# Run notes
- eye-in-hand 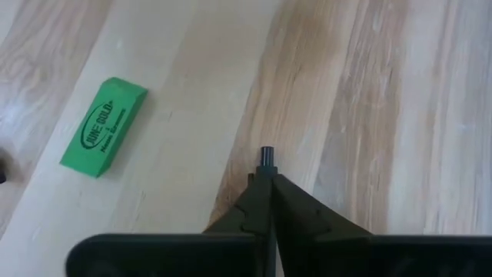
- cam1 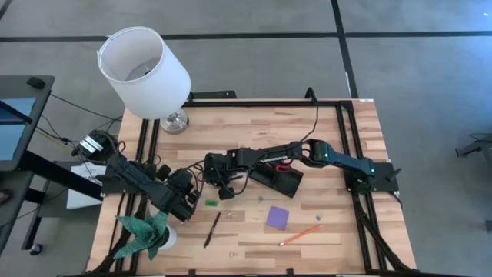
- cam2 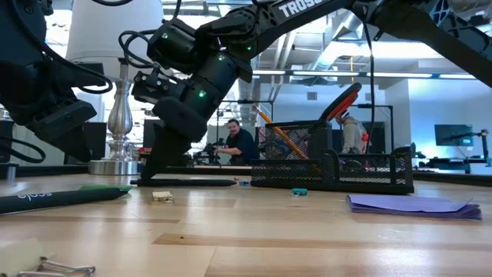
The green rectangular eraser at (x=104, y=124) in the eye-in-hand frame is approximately 21 millimeters in width.
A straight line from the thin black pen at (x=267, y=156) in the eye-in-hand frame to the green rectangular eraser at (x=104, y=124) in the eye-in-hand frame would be 79 millimeters long.
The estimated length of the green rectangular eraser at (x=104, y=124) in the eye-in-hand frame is 48 millimeters.
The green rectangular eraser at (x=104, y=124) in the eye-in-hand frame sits 118 millimeters from the camera.
